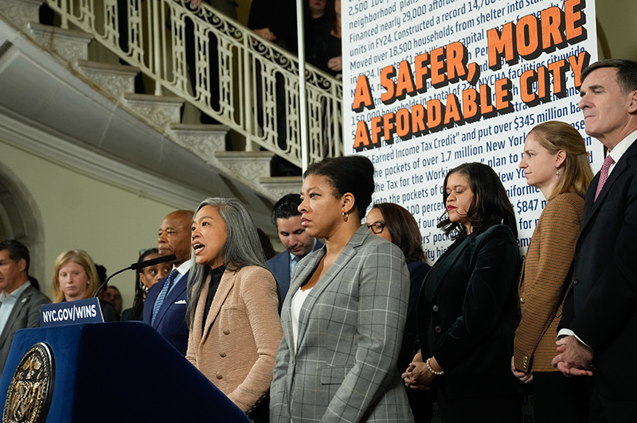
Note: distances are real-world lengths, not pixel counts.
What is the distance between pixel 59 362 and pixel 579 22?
7.61 ft

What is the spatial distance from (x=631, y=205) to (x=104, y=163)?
5338mm

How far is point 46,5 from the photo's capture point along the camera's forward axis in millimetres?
6152

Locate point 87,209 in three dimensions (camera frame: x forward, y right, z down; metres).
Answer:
(6.48, -2.02, -0.02)

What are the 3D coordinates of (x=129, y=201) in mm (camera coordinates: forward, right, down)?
(6609, -1687, -89)

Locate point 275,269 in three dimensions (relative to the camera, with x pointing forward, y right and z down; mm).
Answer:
(3684, -216, 291)

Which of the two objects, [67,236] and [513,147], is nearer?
[513,147]

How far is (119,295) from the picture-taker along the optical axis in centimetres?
615

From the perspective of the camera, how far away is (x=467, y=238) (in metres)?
2.61

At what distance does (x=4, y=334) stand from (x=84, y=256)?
66cm

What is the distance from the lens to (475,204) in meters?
2.66

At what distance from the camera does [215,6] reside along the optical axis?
23.2ft

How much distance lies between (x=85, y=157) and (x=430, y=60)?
3.93 meters

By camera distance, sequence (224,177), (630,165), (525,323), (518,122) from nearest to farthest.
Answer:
(630,165), (525,323), (518,122), (224,177)

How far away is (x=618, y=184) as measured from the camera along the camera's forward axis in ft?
6.35

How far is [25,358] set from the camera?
1.49 meters

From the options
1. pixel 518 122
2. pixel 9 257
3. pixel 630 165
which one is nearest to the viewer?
pixel 630 165

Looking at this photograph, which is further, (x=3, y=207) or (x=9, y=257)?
(x=3, y=207)

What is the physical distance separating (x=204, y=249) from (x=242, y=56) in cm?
523

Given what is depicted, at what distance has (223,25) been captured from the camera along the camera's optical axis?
691cm

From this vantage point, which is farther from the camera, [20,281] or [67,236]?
[67,236]

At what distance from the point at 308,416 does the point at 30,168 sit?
5061mm

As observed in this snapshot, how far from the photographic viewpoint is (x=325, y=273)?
215 cm
